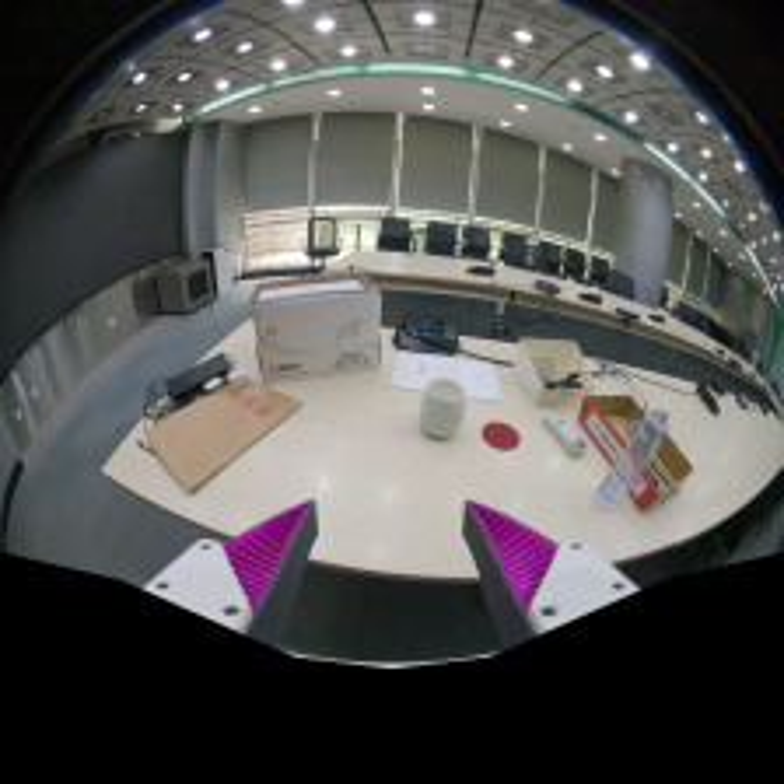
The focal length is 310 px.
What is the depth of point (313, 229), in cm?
429.5
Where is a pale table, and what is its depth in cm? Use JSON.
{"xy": [369, 491], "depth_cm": 51.1}
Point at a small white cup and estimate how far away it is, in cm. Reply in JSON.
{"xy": [442, 407], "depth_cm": 58.2}
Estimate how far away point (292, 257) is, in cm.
484.3
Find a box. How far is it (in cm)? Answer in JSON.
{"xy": [544, 362], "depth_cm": 80.1}
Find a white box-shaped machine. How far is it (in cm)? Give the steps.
Location: (316, 334)
Opposite edges: (257, 335), (379, 319)
Size in pixels = sqrt((379 - 257)^2 + (335 - 319)^2) = 123 px
Physical size ≈ 30.3 cm
Depth = focal length * physical size / size in pixels = 310 * 30.3 / 123 = 76.4 cm
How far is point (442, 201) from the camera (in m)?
4.538
